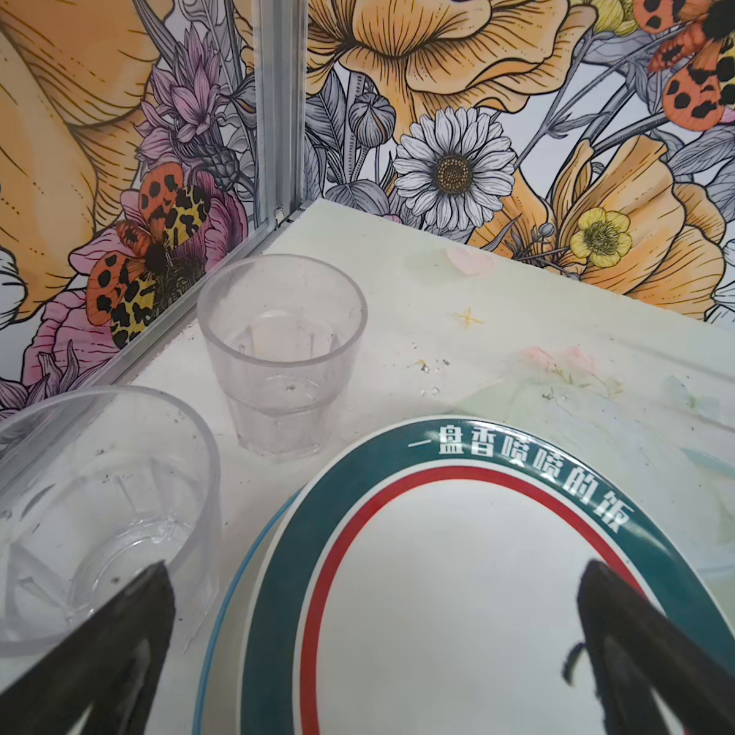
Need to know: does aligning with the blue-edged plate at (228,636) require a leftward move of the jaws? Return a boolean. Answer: true
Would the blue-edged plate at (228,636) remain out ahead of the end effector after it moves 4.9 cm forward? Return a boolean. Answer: false
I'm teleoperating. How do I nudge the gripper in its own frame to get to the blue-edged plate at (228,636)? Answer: left: 5.5 cm / down: 7.0 cm / forward: 3.3 cm
